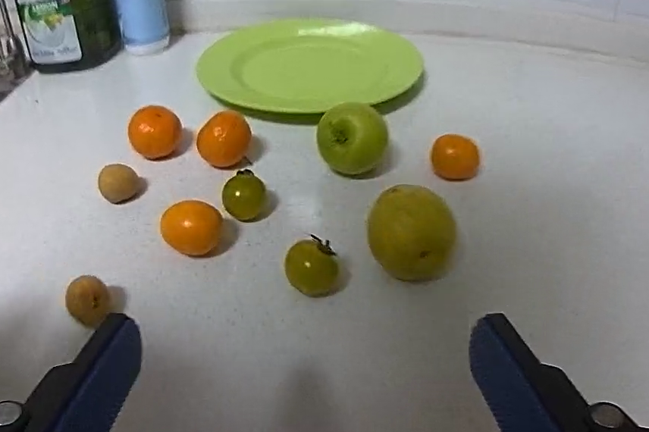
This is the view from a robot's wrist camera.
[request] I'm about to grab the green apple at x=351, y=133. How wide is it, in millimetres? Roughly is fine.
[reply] 48
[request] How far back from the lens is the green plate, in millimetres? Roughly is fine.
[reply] 468
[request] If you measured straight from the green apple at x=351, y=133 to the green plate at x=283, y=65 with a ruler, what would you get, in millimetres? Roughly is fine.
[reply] 193
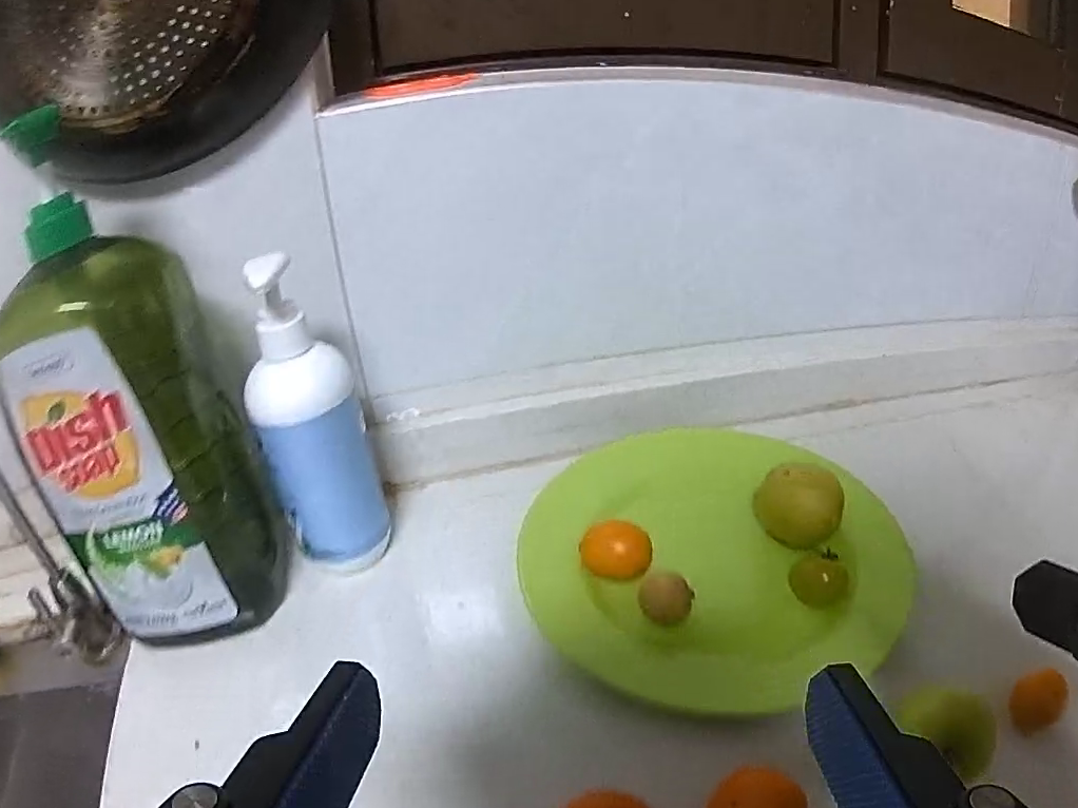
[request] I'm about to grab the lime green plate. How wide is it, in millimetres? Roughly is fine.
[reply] 216
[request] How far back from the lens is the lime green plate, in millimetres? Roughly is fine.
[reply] 310
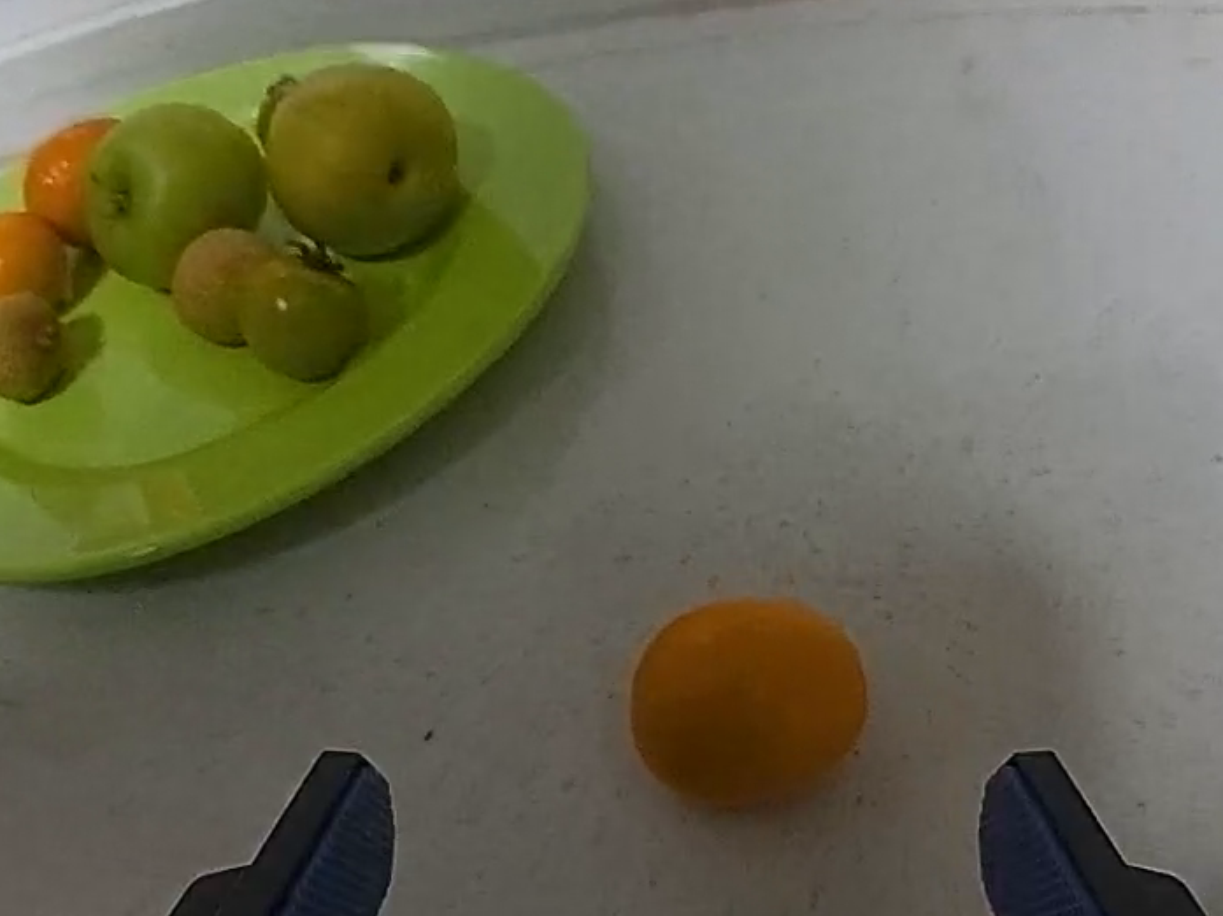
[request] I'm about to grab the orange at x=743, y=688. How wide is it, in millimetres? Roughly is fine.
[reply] 35
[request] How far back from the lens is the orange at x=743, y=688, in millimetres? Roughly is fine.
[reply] 153
